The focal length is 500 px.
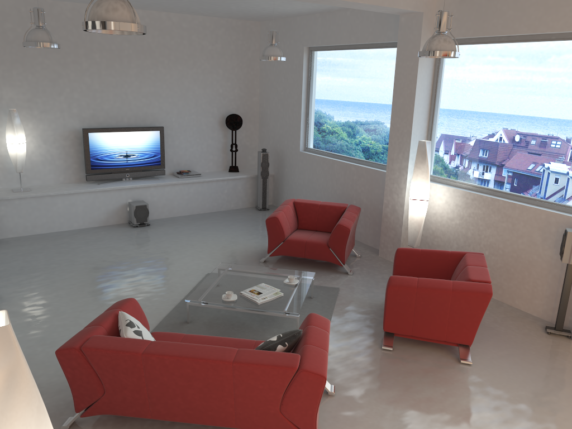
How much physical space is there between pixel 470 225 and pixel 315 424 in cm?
374

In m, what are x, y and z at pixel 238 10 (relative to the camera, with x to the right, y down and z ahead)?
(-0.76, -3.30, 8.00)

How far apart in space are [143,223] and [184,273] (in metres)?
2.28

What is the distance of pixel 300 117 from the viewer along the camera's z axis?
28.9ft

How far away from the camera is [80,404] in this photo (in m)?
3.44

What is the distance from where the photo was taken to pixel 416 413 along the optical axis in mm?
3835

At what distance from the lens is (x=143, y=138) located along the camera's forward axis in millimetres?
8623

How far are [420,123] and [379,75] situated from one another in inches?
47.8

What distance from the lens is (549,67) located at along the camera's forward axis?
520cm

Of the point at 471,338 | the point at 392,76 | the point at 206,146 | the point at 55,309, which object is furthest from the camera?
the point at 206,146

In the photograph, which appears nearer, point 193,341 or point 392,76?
point 193,341

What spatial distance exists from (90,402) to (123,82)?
6.31 metres

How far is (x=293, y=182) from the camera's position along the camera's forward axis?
30.4 feet

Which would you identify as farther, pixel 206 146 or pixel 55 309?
pixel 206 146

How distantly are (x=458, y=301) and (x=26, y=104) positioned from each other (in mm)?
6953

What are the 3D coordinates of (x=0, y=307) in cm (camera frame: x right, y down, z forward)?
(-305, 100, 530)

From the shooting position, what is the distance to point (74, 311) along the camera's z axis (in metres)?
5.26

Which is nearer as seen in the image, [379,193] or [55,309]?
[55,309]

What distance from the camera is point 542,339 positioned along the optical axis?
16.5 feet

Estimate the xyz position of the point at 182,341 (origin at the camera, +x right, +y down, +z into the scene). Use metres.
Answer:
(-0.83, 1.02, 3.99)

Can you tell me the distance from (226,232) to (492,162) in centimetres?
419

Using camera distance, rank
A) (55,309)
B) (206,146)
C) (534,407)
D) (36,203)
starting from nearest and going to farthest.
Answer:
(534,407) < (55,309) < (36,203) < (206,146)

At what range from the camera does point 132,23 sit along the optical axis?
3.00m
